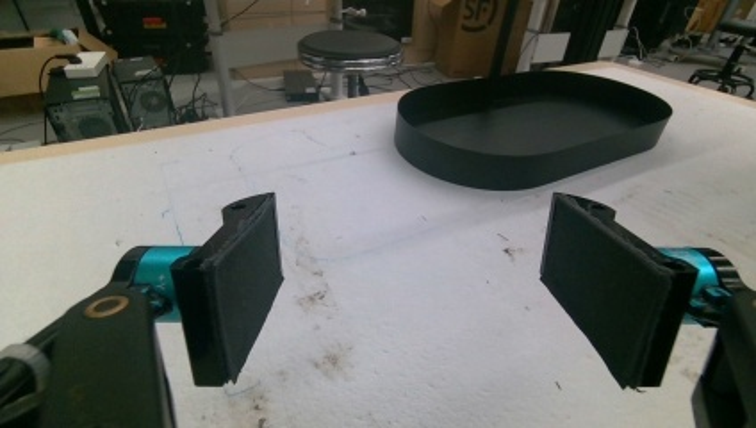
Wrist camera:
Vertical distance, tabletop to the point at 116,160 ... 0 cm.
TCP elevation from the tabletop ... 9 cm.
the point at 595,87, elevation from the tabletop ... 3 cm.
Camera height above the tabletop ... 16 cm.
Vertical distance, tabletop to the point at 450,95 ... 2 cm.
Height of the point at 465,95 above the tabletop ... 2 cm.
